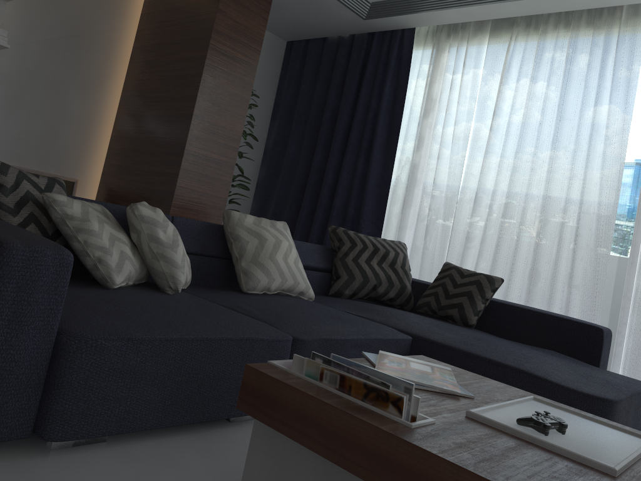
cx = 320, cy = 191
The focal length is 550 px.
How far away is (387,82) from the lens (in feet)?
15.7

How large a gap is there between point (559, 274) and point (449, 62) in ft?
6.22

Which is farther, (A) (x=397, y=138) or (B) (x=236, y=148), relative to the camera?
(A) (x=397, y=138)

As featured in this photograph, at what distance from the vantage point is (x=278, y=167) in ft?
18.1

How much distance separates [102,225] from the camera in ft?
6.60

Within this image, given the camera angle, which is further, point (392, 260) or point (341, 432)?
point (392, 260)

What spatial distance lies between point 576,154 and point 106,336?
3.31 metres

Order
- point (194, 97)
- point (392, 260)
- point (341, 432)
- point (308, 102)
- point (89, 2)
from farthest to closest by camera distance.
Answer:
point (308, 102), point (89, 2), point (194, 97), point (392, 260), point (341, 432)

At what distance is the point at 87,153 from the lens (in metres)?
4.43

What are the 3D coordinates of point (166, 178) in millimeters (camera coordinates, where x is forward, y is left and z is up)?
(3806, 1058, 85)

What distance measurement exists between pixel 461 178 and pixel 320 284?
1.54 m

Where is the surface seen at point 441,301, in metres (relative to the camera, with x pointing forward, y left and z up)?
(3.25, -0.71, -0.65)

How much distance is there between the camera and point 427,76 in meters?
4.61

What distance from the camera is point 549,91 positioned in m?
3.95

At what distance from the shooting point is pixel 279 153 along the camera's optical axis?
553 cm

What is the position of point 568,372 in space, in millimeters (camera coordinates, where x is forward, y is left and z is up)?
(2382, -1067, -783)

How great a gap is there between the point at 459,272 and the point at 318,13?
266 centimetres

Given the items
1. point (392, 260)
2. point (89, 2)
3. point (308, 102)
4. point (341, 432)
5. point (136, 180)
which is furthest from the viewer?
point (308, 102)

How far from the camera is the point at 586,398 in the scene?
210cm

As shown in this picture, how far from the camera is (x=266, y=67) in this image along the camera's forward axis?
18.3 feet

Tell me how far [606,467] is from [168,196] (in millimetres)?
3181

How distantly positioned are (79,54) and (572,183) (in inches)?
148

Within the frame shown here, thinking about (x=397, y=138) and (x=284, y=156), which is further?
(x=284, y=156)
